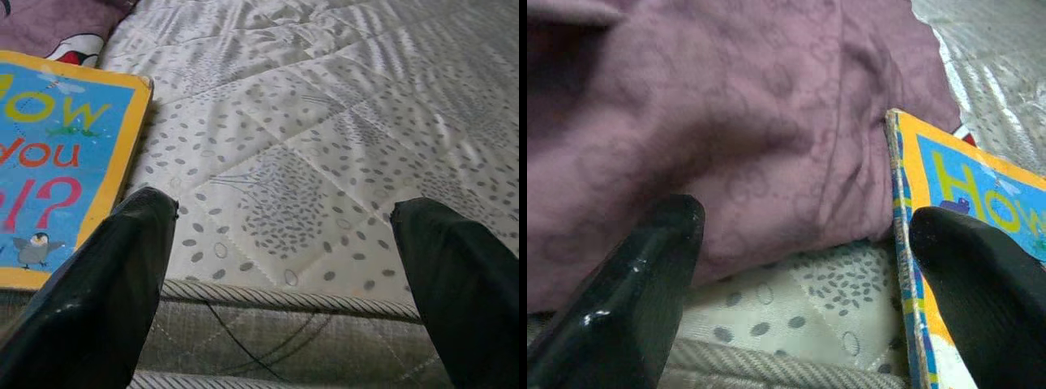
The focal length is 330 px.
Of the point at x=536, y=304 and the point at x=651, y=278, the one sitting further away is the point at x=536, y=304.
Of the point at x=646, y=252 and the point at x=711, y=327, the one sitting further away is the point at x=711, y=327.
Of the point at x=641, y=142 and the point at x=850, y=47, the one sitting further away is the point at x=850, y=47.
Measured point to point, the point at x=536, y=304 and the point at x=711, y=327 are 0.060 meters apart.
